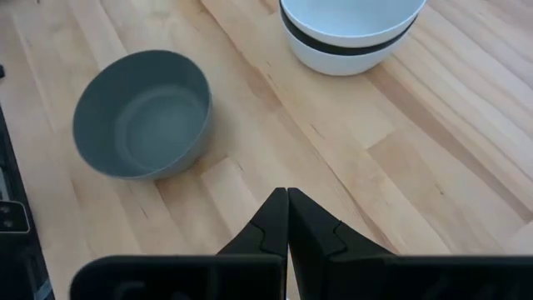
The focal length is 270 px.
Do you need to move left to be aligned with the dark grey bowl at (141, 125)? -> yes
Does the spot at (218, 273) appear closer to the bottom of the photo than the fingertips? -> yes
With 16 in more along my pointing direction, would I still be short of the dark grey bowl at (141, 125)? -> no
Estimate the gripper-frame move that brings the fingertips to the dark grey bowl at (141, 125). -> 6.8 in left, then 1.5 in down, then 9.8 in forward
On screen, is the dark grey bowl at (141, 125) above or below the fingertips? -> above
